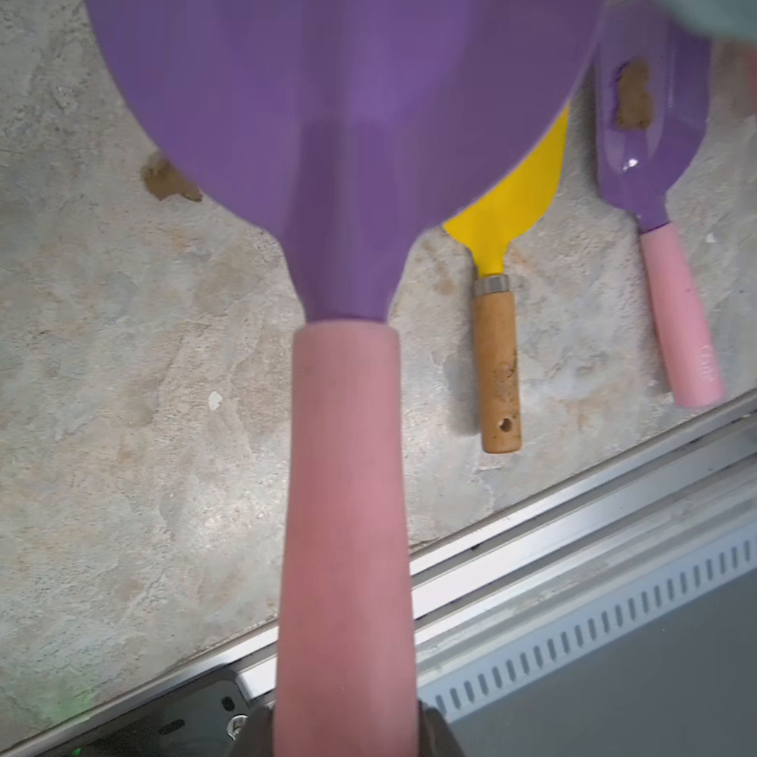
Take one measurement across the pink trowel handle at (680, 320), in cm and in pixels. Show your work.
True size ≈ 10.1 cm
Edges: (657, 228), (702, 407)
Apparent size = √((702 − 657)² + (407 − 228)²) = 185 px
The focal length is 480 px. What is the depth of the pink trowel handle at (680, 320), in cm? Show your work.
Depth = focal length × true size ÷ apparent size = 480 × 10.1 ÷ 185 = 26.2 cm
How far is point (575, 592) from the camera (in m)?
0.341
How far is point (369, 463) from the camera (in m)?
0.074
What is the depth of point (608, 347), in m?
0.295
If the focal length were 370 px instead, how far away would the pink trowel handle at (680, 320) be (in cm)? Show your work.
Depth = focal length × true size ÷ apparent size = 370 × 10.1 ÷ 185 = 20.2 cm
